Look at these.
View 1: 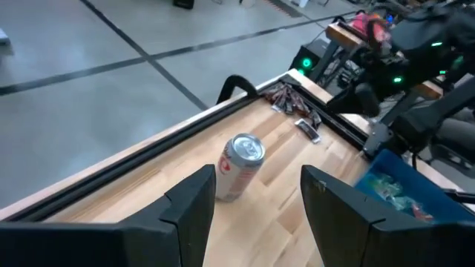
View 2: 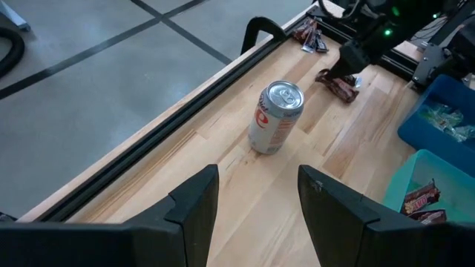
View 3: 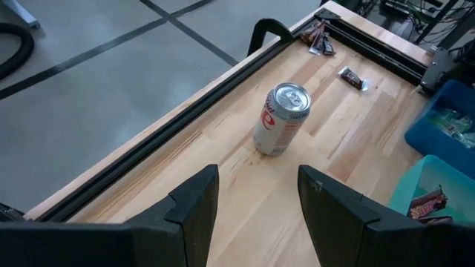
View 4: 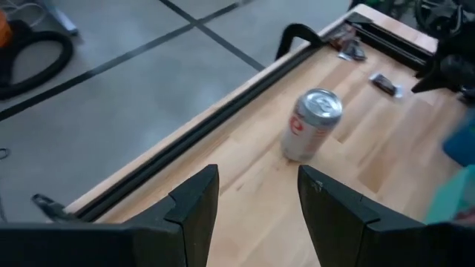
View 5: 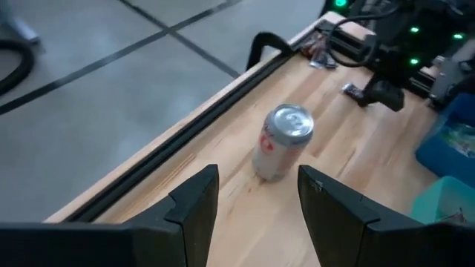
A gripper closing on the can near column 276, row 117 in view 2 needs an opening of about 6.1 cm.
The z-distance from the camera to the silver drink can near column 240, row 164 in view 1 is 35.9 cm.
